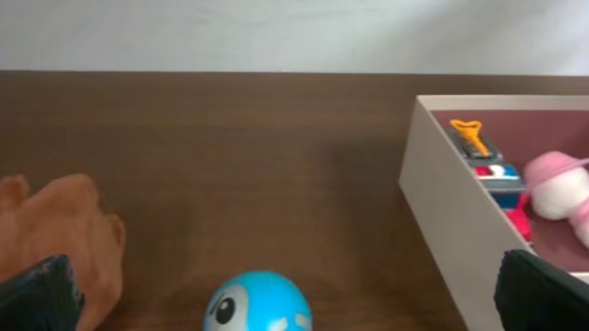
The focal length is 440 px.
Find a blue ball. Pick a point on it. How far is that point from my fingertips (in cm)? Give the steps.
Where the fingertips would meet: pixel (288, 276), depth ≈ 9.5 cm
Blue ball: pixel (259, 315), depth ≈ 22.0 cm
Ahead = object depth - fingertip depth = 22.0 - 9.5 = 12.5 cm
Right of the fingertips ≈ -1.6 cm
Down from the fingertips ≈ 6.4 cm
Distance = √(ahead² + right² + down²) = √(12.5² + (-1.6)² + 6.4²) = 14.1 cm
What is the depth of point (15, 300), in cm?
7.4
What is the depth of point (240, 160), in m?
0.433
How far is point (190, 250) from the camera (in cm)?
33.0
